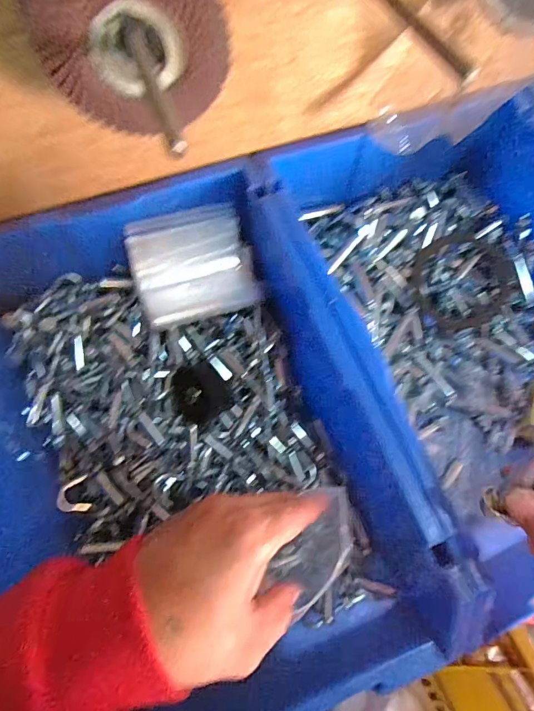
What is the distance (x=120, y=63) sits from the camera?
0.744 feet

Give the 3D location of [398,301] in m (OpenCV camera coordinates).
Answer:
(0.149, -0.061, 0.471)

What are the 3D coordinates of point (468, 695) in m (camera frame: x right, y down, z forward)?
(0.257, 0.434, 0.529)

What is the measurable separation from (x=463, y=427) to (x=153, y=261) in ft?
1.235

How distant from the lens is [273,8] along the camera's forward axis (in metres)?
0.286

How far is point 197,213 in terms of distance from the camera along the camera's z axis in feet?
1.354

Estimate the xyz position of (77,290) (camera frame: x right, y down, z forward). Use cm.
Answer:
(-19.2, -6.6, 42.0)

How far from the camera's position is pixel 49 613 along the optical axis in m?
0.231

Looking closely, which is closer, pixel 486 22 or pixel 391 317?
pixel 486 22

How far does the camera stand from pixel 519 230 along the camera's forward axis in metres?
0.466

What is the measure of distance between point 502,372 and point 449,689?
43.6 centimetres

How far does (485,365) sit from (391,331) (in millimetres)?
113

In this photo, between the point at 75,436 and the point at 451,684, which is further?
the point at 451,684

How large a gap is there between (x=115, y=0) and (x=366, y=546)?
435 millimetres

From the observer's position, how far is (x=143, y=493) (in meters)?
0.405

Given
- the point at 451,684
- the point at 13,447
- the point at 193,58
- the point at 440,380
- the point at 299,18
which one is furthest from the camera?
the point at 451,684

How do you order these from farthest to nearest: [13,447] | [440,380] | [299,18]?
[440,380] → [13,447] → [299,18]

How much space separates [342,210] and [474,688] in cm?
61.5

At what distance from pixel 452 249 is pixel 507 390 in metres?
0.170

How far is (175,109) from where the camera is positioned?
0.251 meters

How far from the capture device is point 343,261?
1.489 feet

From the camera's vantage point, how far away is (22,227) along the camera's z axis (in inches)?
15.37

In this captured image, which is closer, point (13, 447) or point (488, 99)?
point (488, 99)
